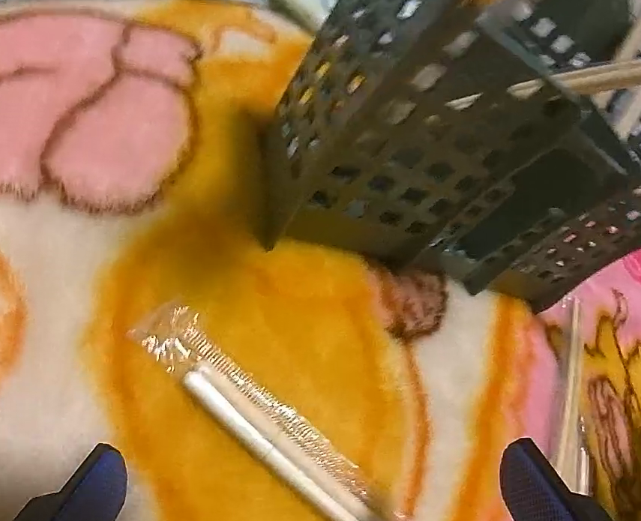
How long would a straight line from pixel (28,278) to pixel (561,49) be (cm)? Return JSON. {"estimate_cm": 23.5}
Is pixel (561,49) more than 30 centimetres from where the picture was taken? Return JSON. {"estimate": false}
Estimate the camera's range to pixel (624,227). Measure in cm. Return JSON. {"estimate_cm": 18.9}
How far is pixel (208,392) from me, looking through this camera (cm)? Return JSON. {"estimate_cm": 12.4}
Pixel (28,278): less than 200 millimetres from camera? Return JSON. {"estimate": true}
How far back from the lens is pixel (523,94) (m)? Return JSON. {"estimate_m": 0.124}
